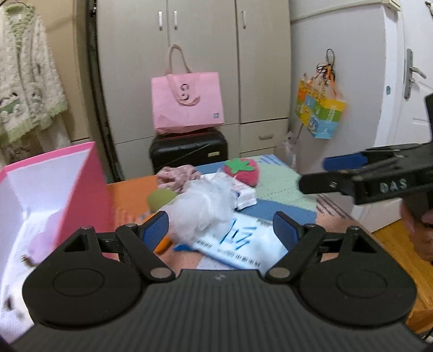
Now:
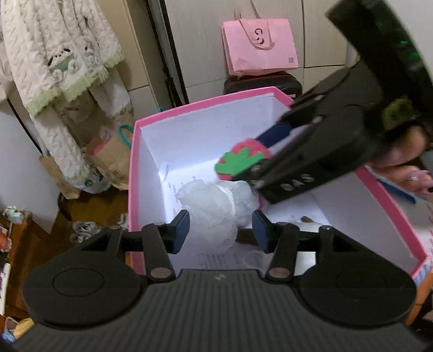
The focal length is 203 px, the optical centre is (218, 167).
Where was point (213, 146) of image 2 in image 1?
[54, 196]
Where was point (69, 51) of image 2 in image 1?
[17, 96]
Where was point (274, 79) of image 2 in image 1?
[199, 136]
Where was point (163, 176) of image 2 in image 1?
[25, 216]
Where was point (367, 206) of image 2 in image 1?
hidden
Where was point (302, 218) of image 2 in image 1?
hidden
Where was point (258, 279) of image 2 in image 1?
on the gripper
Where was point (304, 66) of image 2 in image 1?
[240, 122]
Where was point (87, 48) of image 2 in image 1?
[34, 94]
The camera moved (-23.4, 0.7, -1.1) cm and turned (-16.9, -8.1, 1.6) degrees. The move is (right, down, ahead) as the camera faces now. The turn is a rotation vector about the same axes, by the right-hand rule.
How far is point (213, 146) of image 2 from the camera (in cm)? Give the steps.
Same point in image 1: (54, 196)
Lens distortion: too large to triangulate
Depth by eye ≈ 31.3 cm
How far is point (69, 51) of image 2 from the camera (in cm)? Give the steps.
Same point in image 1: (17, 96)
Lens distortion: too large to triangulate
Depth by eye ≈ 48.5 cm
